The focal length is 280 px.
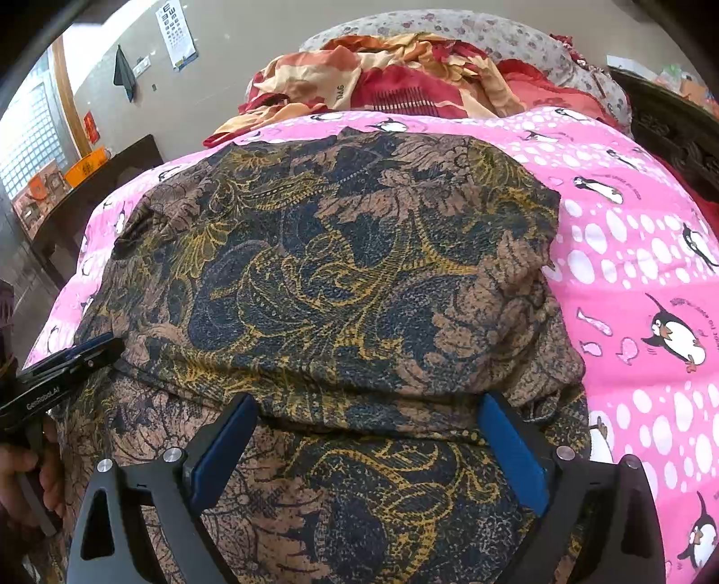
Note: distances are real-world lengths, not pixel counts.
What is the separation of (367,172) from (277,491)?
19.6 centimetres

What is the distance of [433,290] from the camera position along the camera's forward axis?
119 mm

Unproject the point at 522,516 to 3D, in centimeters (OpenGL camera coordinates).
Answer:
(5.7, -7.1, -6.8)

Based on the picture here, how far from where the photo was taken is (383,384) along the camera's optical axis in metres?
0.101

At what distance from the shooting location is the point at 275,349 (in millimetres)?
123

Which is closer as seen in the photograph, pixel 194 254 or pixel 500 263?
pixel 500 263

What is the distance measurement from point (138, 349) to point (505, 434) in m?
0.212

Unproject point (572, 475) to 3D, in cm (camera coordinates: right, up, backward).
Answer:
(5.5, -4.2, -4.9)

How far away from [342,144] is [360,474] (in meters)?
0.242

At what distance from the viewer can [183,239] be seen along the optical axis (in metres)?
0.203

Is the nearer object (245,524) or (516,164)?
(245,524)

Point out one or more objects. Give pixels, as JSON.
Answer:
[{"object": "dark side table", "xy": [90, 180]}]

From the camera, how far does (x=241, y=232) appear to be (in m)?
0.182

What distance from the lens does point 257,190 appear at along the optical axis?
0.197 meters

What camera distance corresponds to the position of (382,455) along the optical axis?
96mm

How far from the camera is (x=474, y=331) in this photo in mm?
102

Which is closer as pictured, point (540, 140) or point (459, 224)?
point (459, 224)
